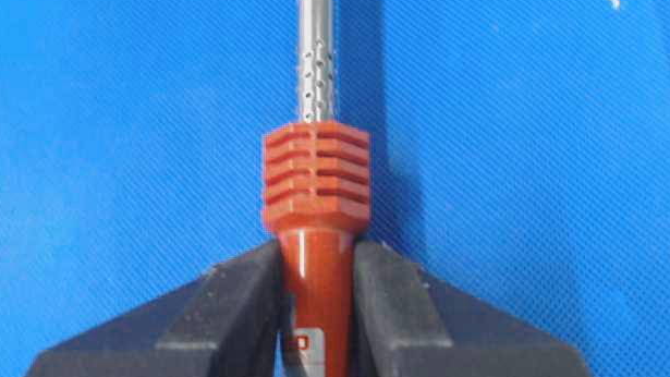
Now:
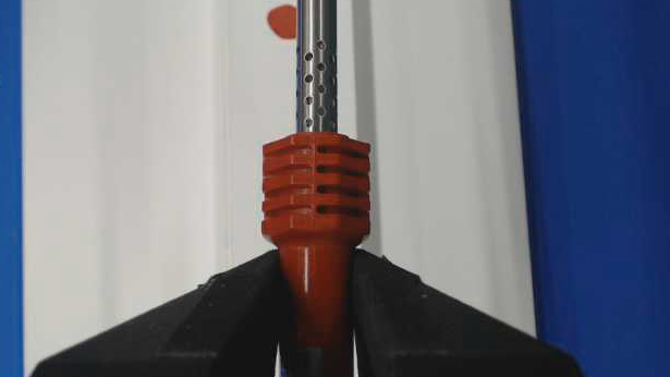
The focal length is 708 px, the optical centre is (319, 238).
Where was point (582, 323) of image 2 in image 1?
out of view
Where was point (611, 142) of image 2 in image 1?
out of view
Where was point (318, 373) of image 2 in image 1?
moved
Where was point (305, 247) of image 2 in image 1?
moved
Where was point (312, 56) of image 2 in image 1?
moved
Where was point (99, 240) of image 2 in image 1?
out of view
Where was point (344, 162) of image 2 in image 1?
moved
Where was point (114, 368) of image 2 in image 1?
on the gripper
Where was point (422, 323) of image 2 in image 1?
on the gripper
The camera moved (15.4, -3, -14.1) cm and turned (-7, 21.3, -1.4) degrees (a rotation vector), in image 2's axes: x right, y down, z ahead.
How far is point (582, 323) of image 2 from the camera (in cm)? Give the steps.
Same point in image 1: out of view, so can't triangulate
Depth by eye ~ 32.2 cm
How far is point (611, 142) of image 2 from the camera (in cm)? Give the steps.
Same point in image 1: out of view, so can't triangulate
Depth by eye ~ 33.4 cm
